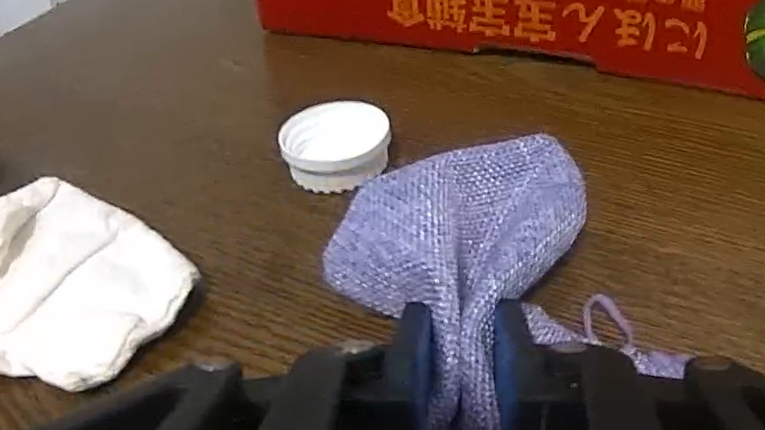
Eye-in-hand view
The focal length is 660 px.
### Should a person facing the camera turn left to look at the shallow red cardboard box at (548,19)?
yes

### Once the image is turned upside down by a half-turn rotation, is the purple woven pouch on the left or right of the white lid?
left

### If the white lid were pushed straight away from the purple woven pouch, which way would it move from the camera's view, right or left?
left

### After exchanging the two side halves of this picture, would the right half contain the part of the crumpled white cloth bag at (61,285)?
yes

